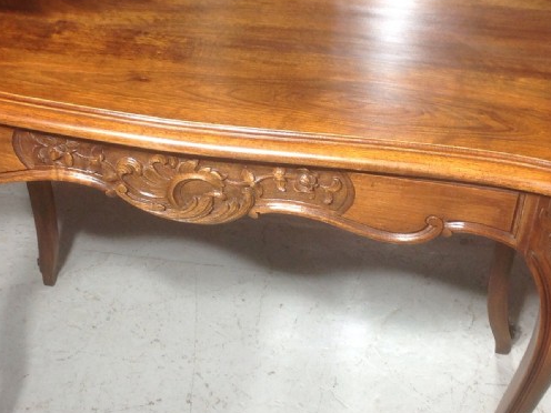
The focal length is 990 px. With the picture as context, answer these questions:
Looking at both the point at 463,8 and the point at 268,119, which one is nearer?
the point at 268,119

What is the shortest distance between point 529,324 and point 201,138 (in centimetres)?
101

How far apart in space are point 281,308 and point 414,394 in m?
0.31

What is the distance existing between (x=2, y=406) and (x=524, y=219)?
1019 mm

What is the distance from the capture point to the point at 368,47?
1239 mm

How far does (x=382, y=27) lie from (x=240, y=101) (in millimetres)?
256

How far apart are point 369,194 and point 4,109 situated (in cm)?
43

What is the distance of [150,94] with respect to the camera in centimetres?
114

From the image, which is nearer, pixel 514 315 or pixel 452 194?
pixel 452 194

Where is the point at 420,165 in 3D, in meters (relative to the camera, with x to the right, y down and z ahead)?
(0.15, -0.04, 1.06)

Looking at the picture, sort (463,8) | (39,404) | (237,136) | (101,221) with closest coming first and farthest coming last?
(237,136), (463,8), (39,404), (101,221)

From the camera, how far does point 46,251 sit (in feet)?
6.15

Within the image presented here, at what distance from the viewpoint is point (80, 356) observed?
1790 millimetres

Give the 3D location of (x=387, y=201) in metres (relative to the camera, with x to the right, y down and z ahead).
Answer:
(0.13, -0.01, 1.12)

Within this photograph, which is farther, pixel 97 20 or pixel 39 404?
pixel 39 404

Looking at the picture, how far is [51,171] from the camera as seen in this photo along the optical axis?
1194mm

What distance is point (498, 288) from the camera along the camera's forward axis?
175 cm

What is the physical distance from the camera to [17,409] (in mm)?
1697

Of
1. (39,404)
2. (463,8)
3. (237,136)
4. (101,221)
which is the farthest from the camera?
(101,221)

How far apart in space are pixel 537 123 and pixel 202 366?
0.88 metres

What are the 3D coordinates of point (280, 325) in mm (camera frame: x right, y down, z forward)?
(9, 226, 1860)

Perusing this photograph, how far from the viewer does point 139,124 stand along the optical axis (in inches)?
43.3

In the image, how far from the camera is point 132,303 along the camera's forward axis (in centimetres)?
189
